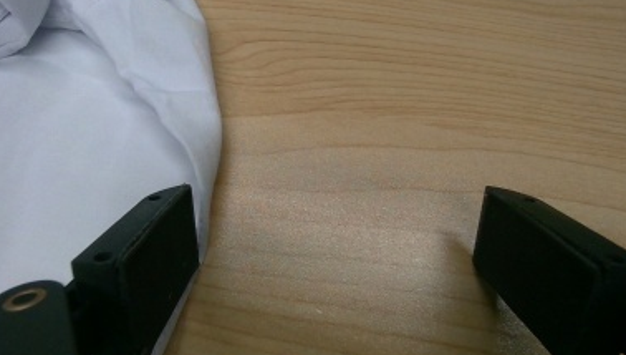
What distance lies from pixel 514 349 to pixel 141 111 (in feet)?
0.437

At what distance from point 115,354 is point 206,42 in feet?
0.346

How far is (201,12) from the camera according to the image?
0.156m

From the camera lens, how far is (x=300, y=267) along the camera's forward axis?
10.0cm

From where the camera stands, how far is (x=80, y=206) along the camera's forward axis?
10.7 cm

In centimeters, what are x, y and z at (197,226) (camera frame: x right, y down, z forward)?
(-3.3, 1.4, 10.2)

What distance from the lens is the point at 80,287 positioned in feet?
0.187

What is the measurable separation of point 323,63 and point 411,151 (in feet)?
0.164

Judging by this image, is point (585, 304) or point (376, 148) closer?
point (585, 304)

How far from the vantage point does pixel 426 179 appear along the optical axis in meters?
0.116

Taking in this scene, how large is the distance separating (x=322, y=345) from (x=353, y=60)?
10.3 cm

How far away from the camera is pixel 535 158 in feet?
0.394

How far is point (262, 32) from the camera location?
15.0 cm

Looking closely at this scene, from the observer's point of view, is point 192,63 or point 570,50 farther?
point 570,50

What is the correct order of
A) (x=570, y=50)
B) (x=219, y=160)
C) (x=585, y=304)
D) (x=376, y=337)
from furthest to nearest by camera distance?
(x=570, y=50) > (x=219, y=160) > (x=376, y=337) > (x=585, y=304)

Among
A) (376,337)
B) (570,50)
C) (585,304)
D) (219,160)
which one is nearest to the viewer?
(585,304)

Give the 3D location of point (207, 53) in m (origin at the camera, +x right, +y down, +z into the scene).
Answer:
(-0.037, -0.044, 0.126)

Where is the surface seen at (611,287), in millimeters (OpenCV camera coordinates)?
(48, 18, 58)

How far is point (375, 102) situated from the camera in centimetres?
13.1

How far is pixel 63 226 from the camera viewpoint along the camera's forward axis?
0.339 ft

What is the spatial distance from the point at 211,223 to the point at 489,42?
0.130 metres

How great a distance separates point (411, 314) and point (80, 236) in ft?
0.314
